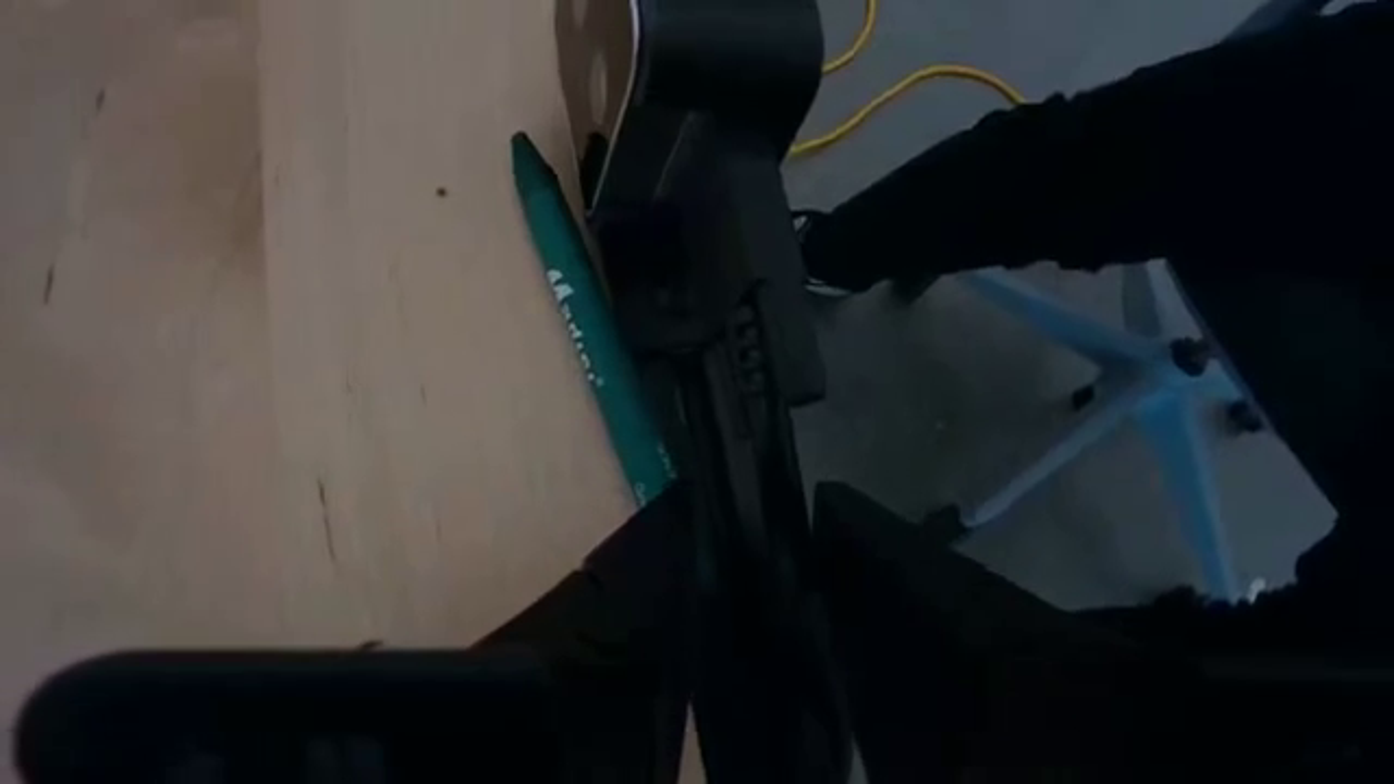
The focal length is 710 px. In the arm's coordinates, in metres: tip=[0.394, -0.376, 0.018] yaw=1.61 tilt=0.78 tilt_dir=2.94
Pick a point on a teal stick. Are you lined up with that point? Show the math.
Teal stick: at (582, 327)
Spot straight below the gripper: (767, 521)
Error right in the picture: about -0.030 m
Error up in the picture: about 0.033 m
Picture right, in the arm's axes = (cos(yaw), sin(yaw)) = (cos(1.61), sin(1.61)) = (-0.039, 0.999)
Picture up, in the arm's axes = (-sin(yaw), cos(yaw)) = (-0.999, -0.039)
Move = error right * picture right + error up * picture up = -0.030 * (-0.039, 0.999) + 0.033 * (-0.999, -0.039) = (-0.032, -0.031) m
New position = tip + move = (0.394, -0.376) + (-0.032, -0.031) = (0.362, -0.407) m
Distance to move = sqrt((-0.032)^2 + (-0.031)^2) = 0.045 m
Lined up (within 0.02 m)? 0.045 >= 0.02, so no
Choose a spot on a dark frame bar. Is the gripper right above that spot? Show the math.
Dark frame bar: at (708, 284)
Spot straight below the gripper: (767, 521)
Error right in the picture: about -0.013 m
Error up in the picture: about 0.032 m
Picture right, in the arm's axes = (cos(yaw), sin(yaw)) = (cos(1.61), sin(1.61)) = (-0.039, 0.999)
Picture up, in the arm's axes = (-sin(yaw), cos(yaw)) = (-0.999, -0.039)
Move = error right * picture right + error up * picture up = -0.013 * (-0.039, 0.999) + 0.032 * (-0.999, -0.039) = (-0.031, -0.014) m
New position = tip + move = (0.394, -0.376) + (-0.031, -0.014) = (0.363, -0.390) m
Distance to move = sqrt((-0.031)^2 + (-0.014)^2) = 0.034 m
Lined up (within 0.02 m)? 0.034 >= 0.02, so no
